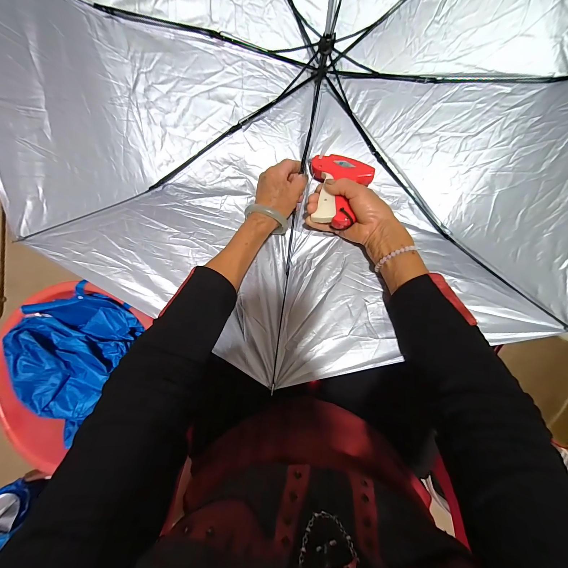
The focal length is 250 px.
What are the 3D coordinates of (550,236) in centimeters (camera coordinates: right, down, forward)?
(33.8, -6.0, 32.0)

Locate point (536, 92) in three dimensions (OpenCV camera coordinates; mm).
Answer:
(355, -269, 355)

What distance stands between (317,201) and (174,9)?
355 millimetres

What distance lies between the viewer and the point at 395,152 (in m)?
0.41

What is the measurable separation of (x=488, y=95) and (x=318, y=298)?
389 millimetres

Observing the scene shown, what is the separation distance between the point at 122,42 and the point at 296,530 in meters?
0.63

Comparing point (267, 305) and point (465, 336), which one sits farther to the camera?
point (267, 305)

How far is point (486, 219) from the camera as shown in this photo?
1.208 feet

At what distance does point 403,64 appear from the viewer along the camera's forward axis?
1.294ft

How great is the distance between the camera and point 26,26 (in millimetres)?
316

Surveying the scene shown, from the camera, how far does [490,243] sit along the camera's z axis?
0.36m

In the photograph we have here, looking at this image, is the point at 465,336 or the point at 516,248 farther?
the point at 516,248

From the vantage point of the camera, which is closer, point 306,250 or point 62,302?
point 306,250

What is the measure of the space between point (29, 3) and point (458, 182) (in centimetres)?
62.2

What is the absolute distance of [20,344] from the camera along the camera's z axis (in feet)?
1.69

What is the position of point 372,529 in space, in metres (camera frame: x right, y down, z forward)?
(0.074, 0.205, 0.212)

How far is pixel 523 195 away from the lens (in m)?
0.35

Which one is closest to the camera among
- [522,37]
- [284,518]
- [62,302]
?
[284,518]

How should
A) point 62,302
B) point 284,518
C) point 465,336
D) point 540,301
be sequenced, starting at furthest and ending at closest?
point 62,302
point 540,301
point 465,336
point 284,518

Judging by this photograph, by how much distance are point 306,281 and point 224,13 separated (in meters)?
0.43

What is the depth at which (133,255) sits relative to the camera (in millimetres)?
355

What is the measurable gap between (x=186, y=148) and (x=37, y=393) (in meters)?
0.60

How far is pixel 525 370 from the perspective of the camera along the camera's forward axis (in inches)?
20.88
